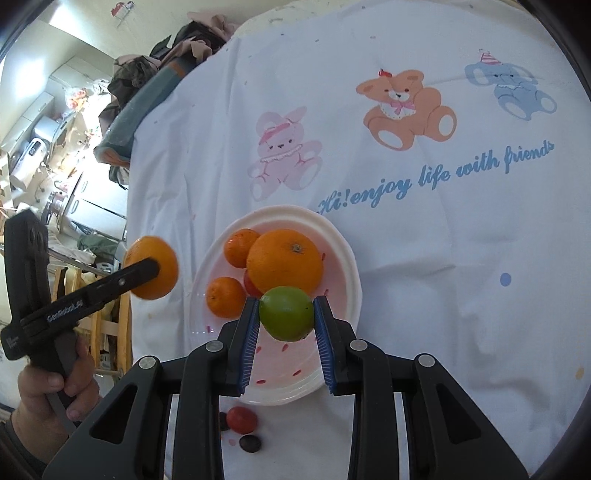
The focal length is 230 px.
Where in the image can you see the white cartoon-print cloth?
[443, 222]

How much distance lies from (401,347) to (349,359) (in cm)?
9.4

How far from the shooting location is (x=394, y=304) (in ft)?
0.504

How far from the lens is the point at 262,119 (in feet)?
1.059

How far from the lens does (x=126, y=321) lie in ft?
3.763

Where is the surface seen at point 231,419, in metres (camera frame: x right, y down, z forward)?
(-0.056, 0.176, 0.177)

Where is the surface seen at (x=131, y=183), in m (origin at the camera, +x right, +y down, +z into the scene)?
(-0.343, -0.138, 0.407)

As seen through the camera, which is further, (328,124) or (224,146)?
(224,146)

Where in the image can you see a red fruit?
(251,286)

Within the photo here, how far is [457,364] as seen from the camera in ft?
0.361

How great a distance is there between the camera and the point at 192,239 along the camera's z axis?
314mm

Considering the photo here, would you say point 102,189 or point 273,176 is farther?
point 102,189

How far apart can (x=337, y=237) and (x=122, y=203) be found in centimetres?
267.1

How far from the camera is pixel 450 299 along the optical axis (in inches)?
5.08

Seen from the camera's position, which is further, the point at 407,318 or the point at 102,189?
the point at 102,189

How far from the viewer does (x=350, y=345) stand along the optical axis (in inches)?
3.08

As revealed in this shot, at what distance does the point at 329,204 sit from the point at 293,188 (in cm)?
5.6

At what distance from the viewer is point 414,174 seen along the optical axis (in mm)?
171

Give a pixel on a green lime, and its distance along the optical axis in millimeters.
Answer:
(286, 313), 113 millimeters

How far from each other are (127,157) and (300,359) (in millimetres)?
535
